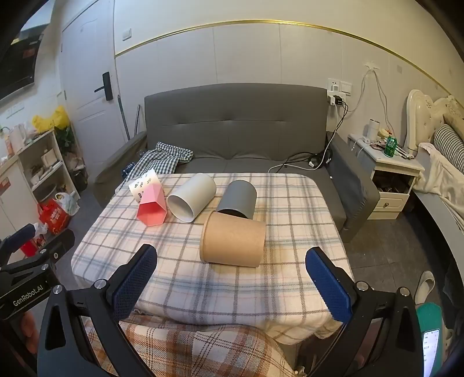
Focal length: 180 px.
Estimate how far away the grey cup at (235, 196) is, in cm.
34.4
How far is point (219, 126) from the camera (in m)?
0.979
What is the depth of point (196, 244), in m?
0.319
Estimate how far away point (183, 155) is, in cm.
104.1
